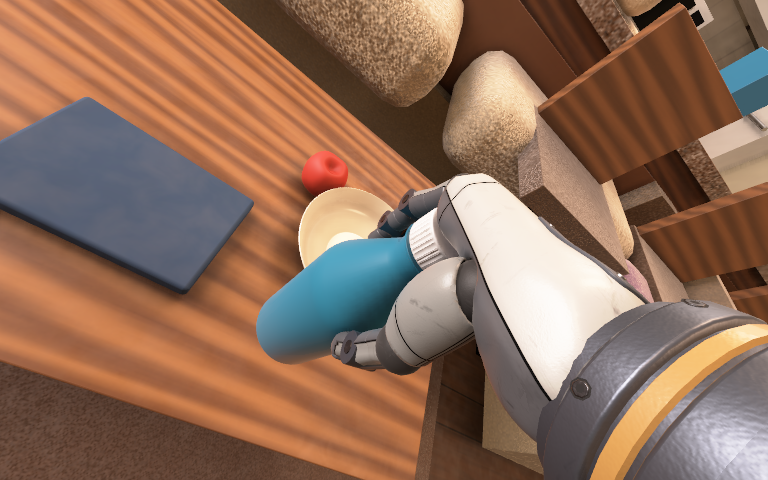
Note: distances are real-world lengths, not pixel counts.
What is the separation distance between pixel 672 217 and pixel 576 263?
134.3 centimetres

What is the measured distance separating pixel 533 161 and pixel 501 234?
75.9 cm

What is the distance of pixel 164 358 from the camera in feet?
1.099

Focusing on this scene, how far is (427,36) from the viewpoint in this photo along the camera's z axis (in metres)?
0.678

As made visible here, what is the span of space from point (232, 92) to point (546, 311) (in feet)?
2.046

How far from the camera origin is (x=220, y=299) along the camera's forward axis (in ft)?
1.284

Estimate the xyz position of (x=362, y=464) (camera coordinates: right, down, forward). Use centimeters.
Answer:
(-3.0, 31.5, 41.6)

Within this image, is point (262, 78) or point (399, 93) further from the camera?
point (399, 93)

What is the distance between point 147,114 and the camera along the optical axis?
429 millimetres

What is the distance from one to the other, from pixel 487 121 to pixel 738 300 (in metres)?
1.428

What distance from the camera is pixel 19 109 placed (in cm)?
34.5

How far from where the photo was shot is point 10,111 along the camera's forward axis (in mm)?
340

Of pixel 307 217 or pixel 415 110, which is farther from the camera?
pixel 415 110

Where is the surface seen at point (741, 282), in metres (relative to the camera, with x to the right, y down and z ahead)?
(1.785, 0.212, 1.479)

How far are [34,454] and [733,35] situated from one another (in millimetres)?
5273

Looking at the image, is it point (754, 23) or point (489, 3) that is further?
point (754, 23)

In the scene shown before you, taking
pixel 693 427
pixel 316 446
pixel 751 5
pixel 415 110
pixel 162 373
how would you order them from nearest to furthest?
pixel 693 427, pixel 162 373, pixel 316 446, pixel 415 110, pixel 751 5

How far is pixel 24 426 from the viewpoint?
527 mm

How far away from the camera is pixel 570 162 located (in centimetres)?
89.5

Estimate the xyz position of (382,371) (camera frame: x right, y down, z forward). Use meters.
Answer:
(-0.002, 0.218, 0.492)

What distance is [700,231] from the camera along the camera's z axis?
1.009 metres

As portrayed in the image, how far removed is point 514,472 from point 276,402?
126.2 cm

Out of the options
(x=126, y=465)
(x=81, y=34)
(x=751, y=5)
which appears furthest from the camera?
(x=751, y=5)
